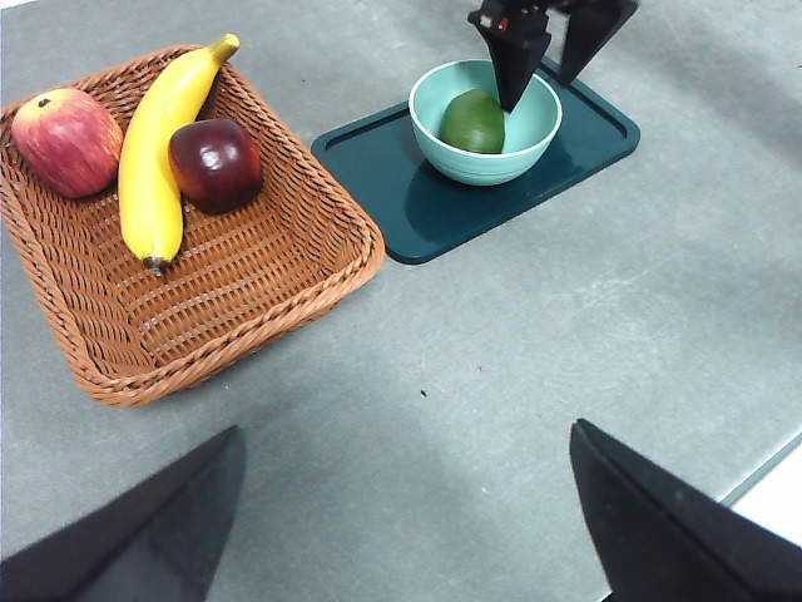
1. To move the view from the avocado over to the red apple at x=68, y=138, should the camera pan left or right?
left
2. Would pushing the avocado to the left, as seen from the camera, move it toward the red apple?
yes
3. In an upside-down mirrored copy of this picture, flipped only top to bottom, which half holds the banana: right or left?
left
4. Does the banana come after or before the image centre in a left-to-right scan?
before
